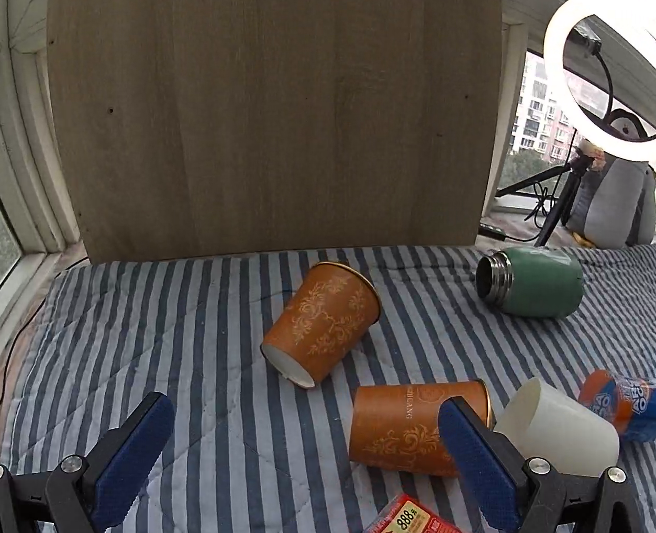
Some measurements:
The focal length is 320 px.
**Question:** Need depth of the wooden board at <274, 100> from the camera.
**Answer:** around 30.7 centimetres

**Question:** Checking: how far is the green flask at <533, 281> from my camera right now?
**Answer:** around 28.2 centimetres

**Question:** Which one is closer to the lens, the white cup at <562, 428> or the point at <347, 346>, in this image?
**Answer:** the white cup at <562, 428>

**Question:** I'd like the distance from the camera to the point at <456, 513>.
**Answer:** around 16.5 centimetres

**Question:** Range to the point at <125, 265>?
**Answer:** around 33.0 centimetres

